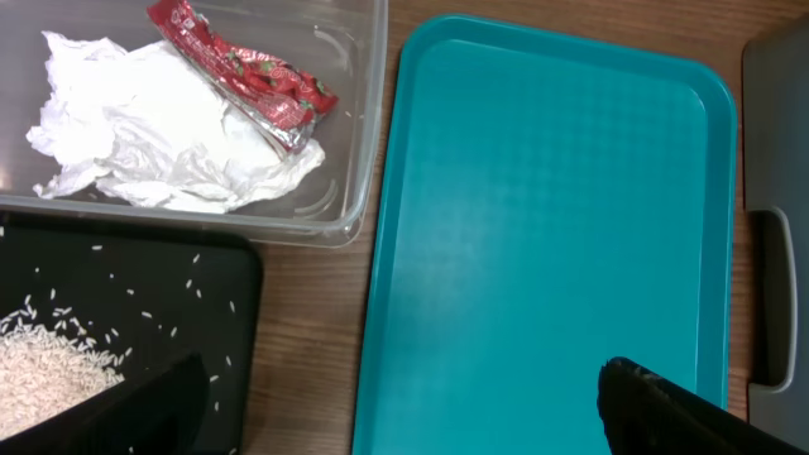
Prompt: how much distance between gripper fingers and the teal tray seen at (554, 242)
Give it in centimeters. Leave out the unit.
Response: 27.9

Prompt: how much distance between gripper fingers and the white tissue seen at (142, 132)
Give it in centimeters. Leave out the unit.
Response: 27.5

Prompt: how much distance between gripper fingers and the red wrapper
Give it in centimeters. Leave out the unit.
Response: 24.8

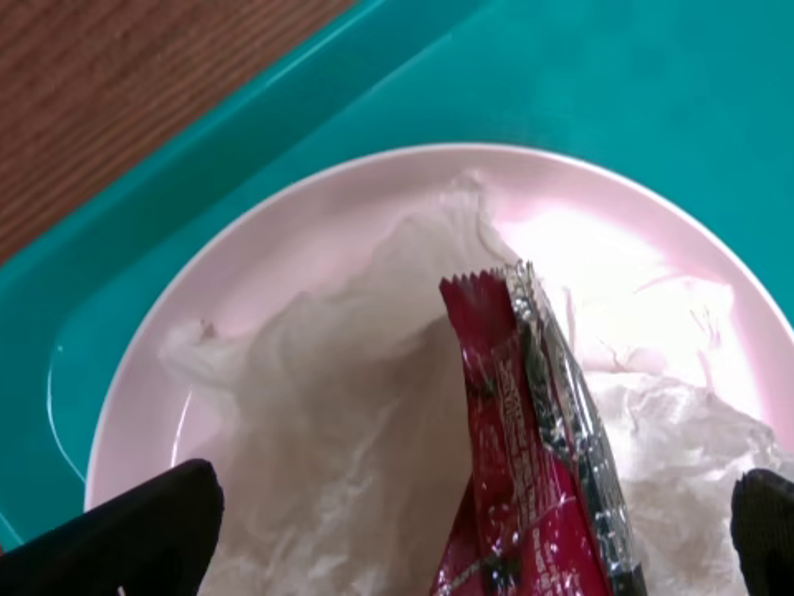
Prompt: how much distance between gripper fingers and the white tissue seen at (333, 388)
Give it in centimeters. Leave out the unit.
Response: 5.7

Prompt: how much distance between gripper fingers and the wrapper seen at (550, 504)
Give it in centimeters. Leave out the unit.
Response: 1.5

Prompt: how much distance between gripper fingers and the teal tray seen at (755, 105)
Give it in centimeters. Leave out the unit.
Response: 13.4

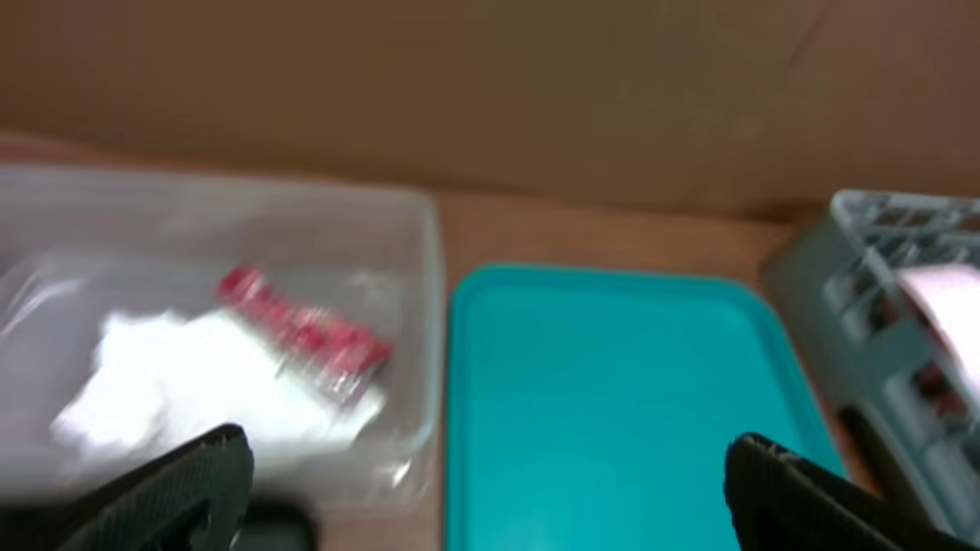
Prompt: how much distance between gripper fingers and the teal tray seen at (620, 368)
Give it in centimeters. Leave out the unit.
Response: 34.5

